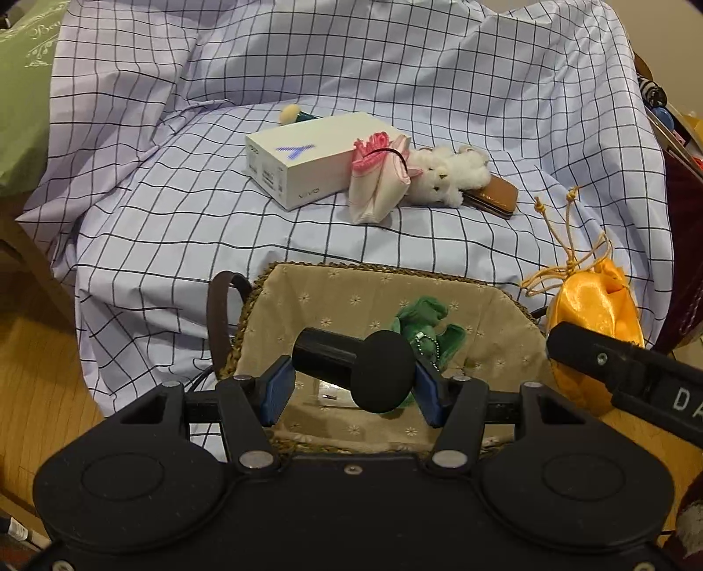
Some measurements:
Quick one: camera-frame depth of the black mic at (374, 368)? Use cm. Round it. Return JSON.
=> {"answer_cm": 14}
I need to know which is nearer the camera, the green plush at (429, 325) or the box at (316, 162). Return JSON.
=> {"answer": "green plush"}
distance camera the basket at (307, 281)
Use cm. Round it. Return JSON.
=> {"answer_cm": 28}
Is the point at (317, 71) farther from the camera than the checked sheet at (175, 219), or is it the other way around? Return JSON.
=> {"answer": "point at (317, 71)"}
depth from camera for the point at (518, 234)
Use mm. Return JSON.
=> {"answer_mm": 340}
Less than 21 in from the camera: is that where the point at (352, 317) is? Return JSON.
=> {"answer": true}
